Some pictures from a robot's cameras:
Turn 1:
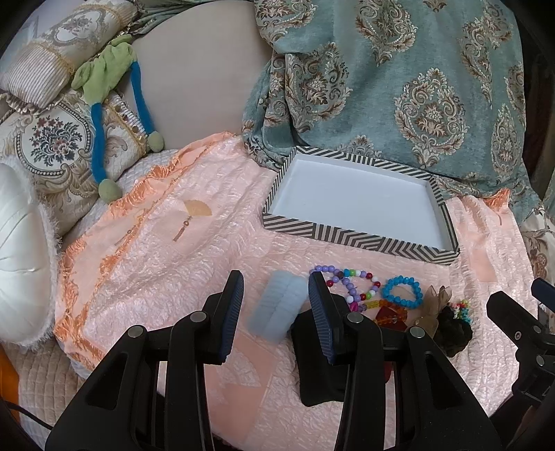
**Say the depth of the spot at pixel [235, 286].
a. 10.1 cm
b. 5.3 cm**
a

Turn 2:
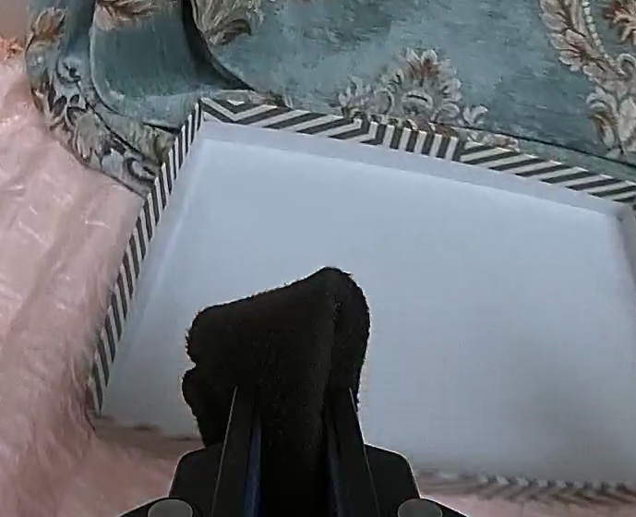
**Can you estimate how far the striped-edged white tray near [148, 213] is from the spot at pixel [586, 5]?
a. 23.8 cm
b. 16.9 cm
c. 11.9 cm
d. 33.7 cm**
d

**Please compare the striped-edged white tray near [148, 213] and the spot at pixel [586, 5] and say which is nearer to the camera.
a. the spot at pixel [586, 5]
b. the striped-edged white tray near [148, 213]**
b

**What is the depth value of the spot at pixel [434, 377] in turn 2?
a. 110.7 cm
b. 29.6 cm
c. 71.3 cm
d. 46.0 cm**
b

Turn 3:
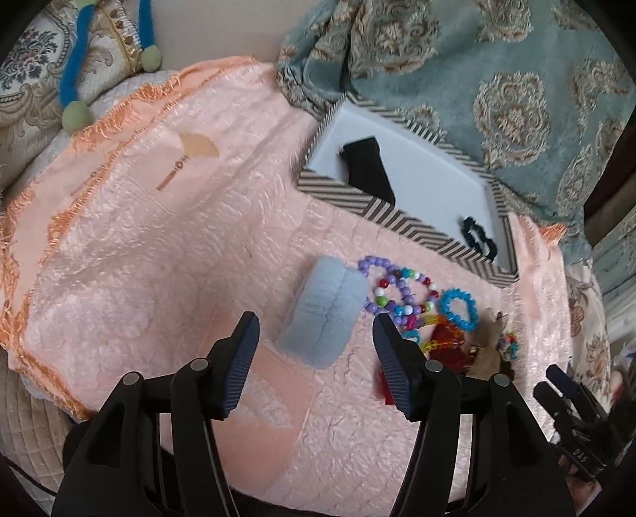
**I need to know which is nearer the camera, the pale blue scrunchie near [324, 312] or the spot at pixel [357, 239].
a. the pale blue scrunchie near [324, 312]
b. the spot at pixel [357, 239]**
a

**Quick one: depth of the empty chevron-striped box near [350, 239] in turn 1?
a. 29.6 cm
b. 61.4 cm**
a

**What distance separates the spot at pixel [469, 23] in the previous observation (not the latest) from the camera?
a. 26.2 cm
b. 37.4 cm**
b

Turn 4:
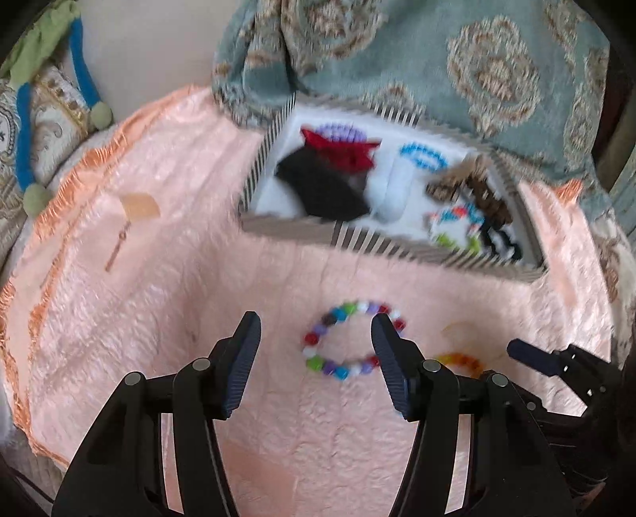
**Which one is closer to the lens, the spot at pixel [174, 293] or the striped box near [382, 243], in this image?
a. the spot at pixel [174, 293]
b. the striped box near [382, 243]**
a

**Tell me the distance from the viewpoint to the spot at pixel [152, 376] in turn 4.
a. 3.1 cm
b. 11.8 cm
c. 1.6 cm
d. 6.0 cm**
b

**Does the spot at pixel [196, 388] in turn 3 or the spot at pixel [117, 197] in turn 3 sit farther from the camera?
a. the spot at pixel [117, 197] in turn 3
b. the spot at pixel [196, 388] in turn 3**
a

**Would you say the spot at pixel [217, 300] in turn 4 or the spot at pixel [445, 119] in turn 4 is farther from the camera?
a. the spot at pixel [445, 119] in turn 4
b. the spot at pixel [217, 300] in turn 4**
a

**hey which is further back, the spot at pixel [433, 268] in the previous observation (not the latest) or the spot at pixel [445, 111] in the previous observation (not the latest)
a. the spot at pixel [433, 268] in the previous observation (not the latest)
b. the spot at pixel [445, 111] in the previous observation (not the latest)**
b

